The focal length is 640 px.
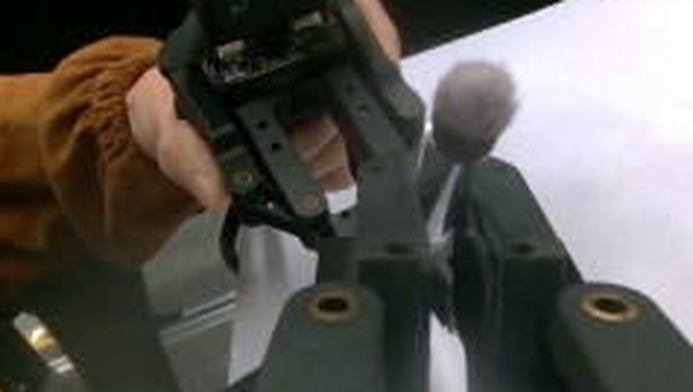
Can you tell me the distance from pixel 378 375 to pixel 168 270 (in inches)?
67.45

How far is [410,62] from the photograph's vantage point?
1.703 feet

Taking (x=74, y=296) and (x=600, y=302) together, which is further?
(x=74, y=296)

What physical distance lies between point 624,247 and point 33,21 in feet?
3.107

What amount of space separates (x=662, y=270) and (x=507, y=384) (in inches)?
7.89

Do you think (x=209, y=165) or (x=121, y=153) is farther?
(x=121, y=153)

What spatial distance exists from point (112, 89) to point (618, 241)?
0.816 ft

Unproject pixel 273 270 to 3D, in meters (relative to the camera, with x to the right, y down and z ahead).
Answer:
(-0.039, 0.040, 0.352)

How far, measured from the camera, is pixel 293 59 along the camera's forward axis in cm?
21.2

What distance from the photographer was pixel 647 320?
2.63 inches

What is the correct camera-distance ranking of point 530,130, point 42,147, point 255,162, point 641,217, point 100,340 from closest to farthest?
point 255,162 → point 641,217 → point 42,147 → point 530,130 → point 100,340

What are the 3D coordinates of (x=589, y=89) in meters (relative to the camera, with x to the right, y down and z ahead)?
(0.150, -0.066, 0.383)

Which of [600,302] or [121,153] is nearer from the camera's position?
[600,302]

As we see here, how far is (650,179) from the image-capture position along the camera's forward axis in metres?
0.296

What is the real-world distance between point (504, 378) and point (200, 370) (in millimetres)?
1332

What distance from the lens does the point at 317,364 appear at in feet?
0.207

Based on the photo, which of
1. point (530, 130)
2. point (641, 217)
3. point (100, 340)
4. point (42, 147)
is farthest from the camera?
point (100, 340)

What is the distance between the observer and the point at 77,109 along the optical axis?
12.97 inches

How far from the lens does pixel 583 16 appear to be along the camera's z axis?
0.472 metres

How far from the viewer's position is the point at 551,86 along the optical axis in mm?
402

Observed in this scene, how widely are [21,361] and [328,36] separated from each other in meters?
1.526

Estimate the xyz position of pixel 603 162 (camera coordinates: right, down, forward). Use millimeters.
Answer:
(133, -17, 320)

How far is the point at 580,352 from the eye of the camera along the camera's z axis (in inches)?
2.52
